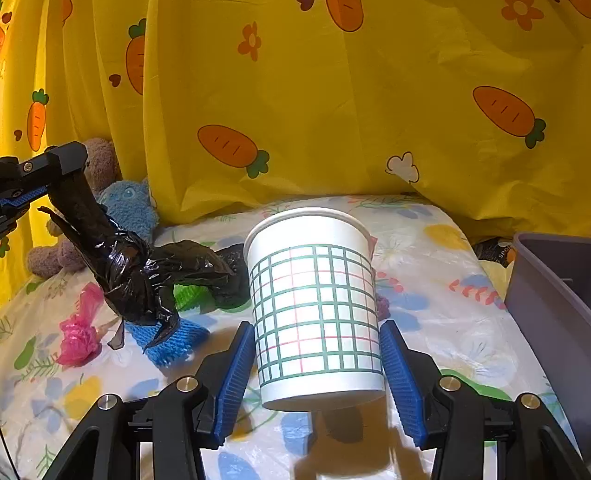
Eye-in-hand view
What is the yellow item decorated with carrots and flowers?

A curtain

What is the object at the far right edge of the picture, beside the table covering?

A grey plastic bin

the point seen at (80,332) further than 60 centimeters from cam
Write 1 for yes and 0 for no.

0

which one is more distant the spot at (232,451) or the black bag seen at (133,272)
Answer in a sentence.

The spot at (232,451) is the more distant one.

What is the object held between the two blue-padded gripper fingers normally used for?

Holding drinks

